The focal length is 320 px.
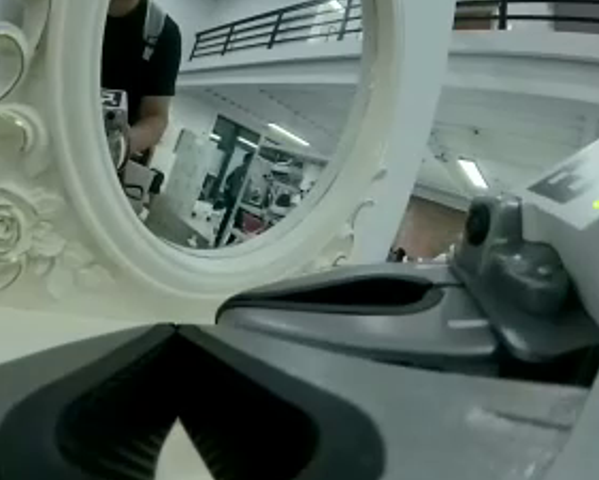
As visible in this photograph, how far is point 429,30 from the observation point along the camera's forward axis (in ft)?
2.308

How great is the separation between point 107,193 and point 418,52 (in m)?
0.716

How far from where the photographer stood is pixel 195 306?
410 millimetres

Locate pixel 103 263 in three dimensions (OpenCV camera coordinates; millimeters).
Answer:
(-198, 33, 297)

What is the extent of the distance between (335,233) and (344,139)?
0.160 metres

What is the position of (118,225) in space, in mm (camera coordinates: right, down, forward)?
(-171, -9, 279)

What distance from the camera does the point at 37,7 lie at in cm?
15.1

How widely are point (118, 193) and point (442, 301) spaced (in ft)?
0.874

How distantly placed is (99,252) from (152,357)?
251 millimetres

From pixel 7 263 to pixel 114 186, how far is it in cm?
13.0

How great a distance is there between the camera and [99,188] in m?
0.250

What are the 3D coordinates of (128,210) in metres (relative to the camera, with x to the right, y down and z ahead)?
(-0.163, -0.025, 0.284)

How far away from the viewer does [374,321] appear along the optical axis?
12.1cm

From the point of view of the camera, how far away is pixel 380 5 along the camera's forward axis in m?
0.480

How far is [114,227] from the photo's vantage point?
27.6 centimetres

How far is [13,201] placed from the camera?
20.0 cm

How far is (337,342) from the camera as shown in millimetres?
116

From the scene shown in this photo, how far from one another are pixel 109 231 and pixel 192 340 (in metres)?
0.228
